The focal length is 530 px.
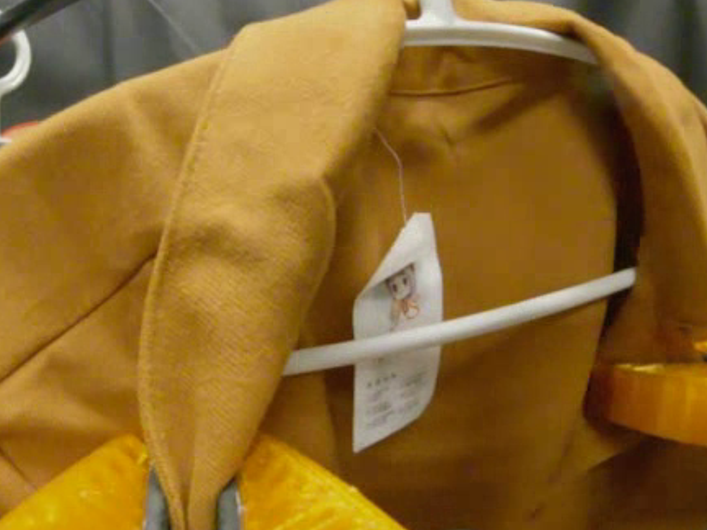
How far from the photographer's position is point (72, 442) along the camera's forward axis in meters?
0.10

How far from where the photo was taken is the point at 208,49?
613mm

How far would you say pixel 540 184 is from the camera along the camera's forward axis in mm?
159

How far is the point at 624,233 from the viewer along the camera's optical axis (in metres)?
0.17

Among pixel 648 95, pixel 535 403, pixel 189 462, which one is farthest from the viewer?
pixel 535 403

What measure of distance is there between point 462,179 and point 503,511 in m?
0.14

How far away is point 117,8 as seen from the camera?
0.60 meters

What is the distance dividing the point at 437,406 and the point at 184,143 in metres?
0.12

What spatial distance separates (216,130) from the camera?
0.10 metres

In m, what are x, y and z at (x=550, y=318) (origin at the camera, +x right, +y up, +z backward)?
(0.066, -0.021, -0.166)

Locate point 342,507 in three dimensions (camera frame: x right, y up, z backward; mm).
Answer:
(1, -55, -96)

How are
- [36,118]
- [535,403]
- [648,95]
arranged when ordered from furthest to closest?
[36,118] > [535,403] > [648,95]

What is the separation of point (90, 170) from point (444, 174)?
0.10m

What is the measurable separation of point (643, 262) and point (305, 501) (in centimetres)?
13.7

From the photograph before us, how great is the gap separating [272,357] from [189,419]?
22mm

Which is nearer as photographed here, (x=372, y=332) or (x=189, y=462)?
(x=189, y=462)

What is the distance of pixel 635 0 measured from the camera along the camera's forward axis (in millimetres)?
641

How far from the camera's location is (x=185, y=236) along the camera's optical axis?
0.318 feet

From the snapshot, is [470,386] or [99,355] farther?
[470,386]

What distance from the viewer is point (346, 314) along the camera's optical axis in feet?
0.46

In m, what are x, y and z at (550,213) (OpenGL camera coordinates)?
(0.064, 0.016, -0.160)
